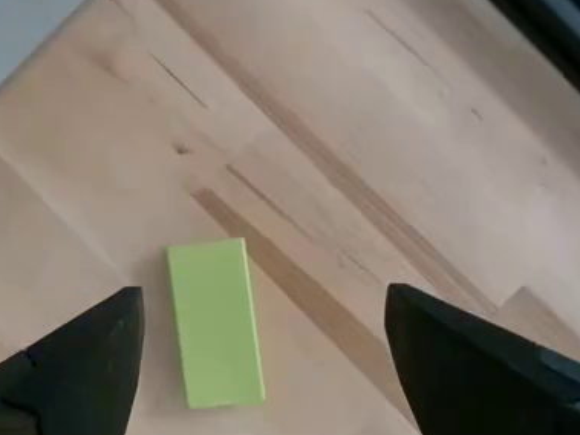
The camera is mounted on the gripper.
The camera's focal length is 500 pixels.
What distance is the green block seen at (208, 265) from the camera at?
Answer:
0.184 m
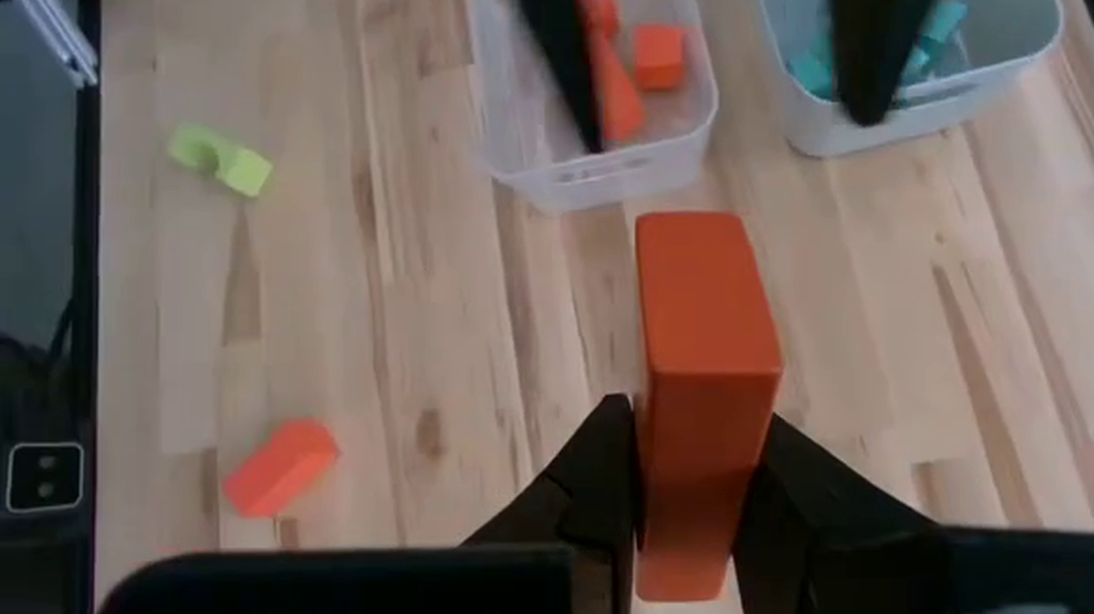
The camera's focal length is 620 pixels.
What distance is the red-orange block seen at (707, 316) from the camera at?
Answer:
0.070 m
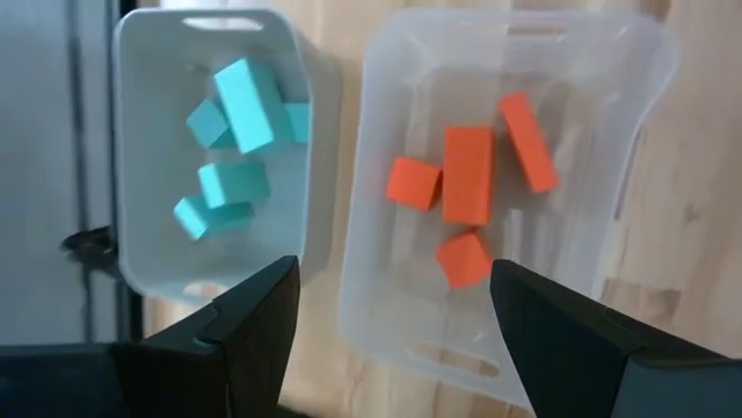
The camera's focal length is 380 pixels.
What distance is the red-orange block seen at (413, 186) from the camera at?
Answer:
0.248 m
